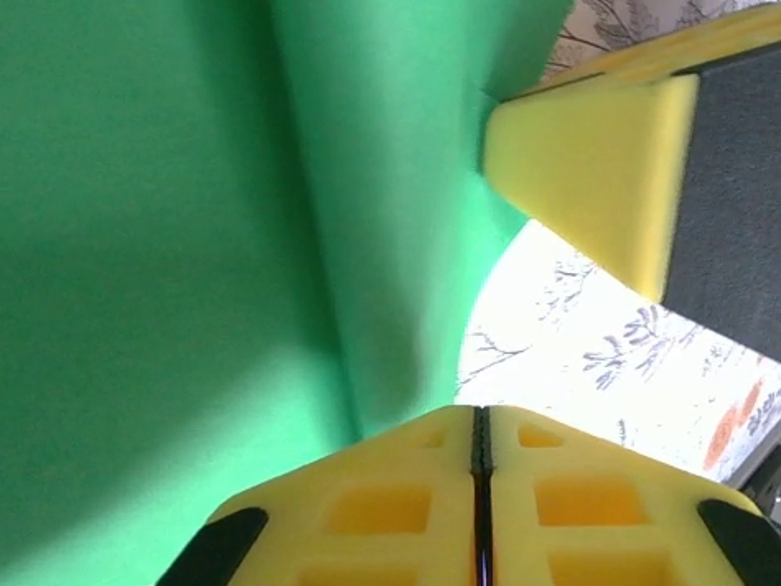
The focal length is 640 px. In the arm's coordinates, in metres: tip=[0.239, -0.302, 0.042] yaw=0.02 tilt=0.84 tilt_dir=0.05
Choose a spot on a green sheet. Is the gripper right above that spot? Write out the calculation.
Green sheet: pixel (224, 60)
Going straight down, the gripper lands at: (378, 367)
Gap right in the image ≈ -0.015 m
Gap up in the image ≈ 0.054 m
Image right, in the arm's axes = (cos(yaw), sin(yaw)) = (cos(0.02), sin(0.02)) = (1.000, 0.020)
Image up, in the arm's axes = (-sin(yaw), cos(yaw)) = (-0.020, 1.000)
Move = gap right × image right + gap up × image up = -0.015 × (1.000, 0.020) + 0.054 × (-0.020, 1.000) = (-0.016, 0.054) m
New position = tip + move = (0.239, -0.302) + (-0.016, 0.054) = (0.223, -0.248) m
Distance to move = √((-0.016)² + 0.054²) = 0.056 m
Lined up (within 0.02 m)? 0.056 ≥ 0.02, so no
